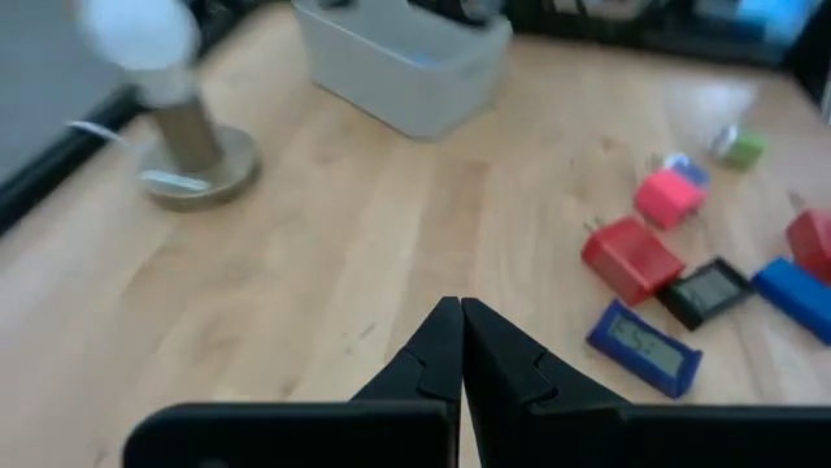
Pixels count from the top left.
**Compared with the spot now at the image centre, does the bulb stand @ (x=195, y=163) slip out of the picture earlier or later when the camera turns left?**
later

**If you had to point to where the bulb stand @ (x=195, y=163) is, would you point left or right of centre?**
left

